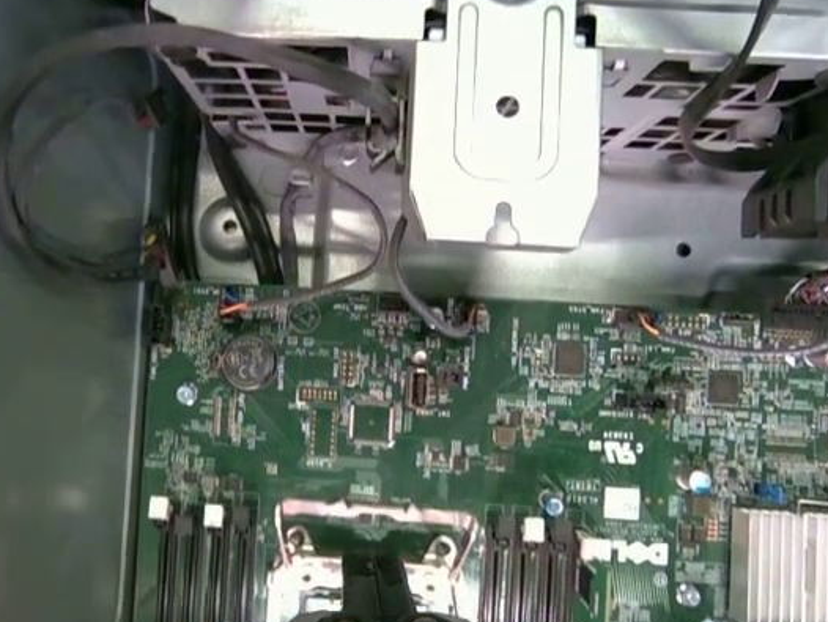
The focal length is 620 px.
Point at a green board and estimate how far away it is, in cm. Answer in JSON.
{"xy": [562, 402], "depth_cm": 23.7}
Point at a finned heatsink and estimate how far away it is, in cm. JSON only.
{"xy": [783, 564], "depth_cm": 22.2}
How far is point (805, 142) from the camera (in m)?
0.17
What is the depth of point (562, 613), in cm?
22.9
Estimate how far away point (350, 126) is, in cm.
23.6
